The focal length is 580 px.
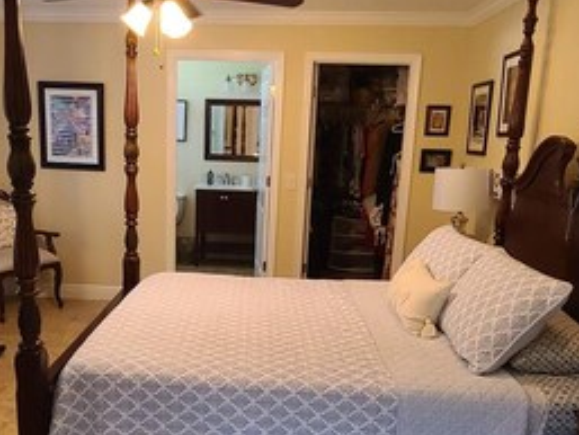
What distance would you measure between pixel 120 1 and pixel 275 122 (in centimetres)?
146

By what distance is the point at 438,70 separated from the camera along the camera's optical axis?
4.55m

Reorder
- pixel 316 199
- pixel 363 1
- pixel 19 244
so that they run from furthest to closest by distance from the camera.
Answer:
pixel 316 199
pixel 363 1
pixel 19 244

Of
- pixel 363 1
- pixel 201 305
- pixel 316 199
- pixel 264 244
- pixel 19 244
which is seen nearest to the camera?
pixel 19 244

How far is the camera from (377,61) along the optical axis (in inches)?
179

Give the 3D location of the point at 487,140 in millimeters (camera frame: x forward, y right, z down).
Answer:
(4060, 1305, -499)

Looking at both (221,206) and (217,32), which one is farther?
(221,206)

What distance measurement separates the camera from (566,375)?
2078mm

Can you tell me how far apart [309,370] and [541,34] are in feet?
7.71

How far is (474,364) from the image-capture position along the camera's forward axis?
81.1 inches

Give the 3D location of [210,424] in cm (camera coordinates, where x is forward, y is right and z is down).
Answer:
(189, -27, 71)

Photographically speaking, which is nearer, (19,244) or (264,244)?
(19,244)

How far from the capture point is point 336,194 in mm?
5943

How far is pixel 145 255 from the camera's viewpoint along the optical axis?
15.7 ft

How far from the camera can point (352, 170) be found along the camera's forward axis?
5913 mm

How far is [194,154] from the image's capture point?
6.54 metres

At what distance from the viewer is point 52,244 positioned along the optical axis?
458cm

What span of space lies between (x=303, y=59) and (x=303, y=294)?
2.20 metres

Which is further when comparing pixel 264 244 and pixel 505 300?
pixel 264 244

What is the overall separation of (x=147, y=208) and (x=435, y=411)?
11.0ft

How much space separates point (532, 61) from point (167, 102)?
260cm

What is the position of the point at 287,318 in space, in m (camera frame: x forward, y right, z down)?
(2.58, -0.02, 0.46)

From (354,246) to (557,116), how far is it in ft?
9.67
